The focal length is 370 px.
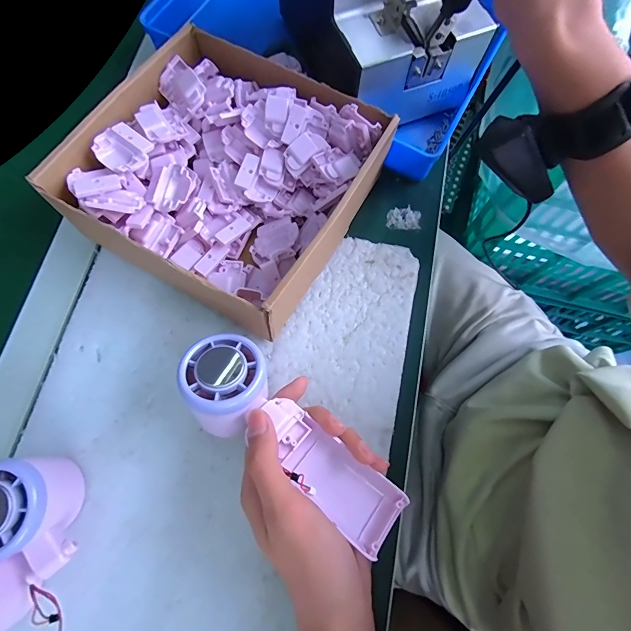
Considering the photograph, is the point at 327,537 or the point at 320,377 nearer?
the point at 327,537

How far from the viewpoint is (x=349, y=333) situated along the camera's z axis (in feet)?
1.008

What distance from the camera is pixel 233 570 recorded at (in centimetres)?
25.9

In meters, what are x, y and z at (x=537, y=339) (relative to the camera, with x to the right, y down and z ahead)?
(0.269, 0.029, 0.449)

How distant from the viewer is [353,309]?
1.028 ft

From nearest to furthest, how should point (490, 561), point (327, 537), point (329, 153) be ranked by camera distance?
point (327, 537) → point (329, 153) → point (490, 561)

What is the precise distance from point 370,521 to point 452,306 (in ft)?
1.045

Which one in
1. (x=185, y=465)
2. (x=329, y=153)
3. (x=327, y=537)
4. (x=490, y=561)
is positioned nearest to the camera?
(x=327, y=537)

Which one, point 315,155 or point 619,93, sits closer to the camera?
point 619,93

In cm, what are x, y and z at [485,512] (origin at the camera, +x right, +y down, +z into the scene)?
(16.0, 18.6, 35.0)

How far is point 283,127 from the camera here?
0.297m

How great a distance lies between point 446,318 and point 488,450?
171 mm

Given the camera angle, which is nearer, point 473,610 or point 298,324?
point 298,324

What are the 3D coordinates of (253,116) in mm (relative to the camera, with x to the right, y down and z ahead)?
(-50, -160, 299)

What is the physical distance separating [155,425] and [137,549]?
3.21 inches

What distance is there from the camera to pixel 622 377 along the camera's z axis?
353 millimetres

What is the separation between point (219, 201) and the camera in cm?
30.4

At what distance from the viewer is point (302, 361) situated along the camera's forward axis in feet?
0.980

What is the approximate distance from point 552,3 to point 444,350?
0.358 m

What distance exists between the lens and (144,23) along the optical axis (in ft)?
1.164

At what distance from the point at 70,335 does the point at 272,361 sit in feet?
0.545

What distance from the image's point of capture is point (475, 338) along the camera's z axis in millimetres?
466

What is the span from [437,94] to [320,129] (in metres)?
0.126
